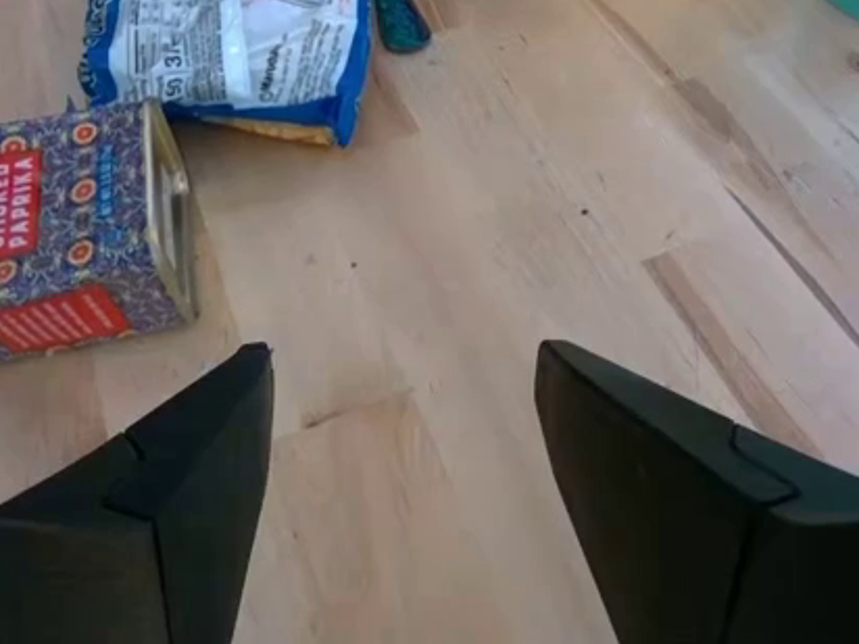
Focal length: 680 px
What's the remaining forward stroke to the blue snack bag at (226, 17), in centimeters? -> 16.0 cm.
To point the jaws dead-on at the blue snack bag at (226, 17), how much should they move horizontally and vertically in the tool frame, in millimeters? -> 56 mm to the left and 53 mm up.
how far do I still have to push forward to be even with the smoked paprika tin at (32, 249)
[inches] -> 3.2 in.
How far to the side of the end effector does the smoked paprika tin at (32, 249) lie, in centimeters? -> 10.0 cm to the left.
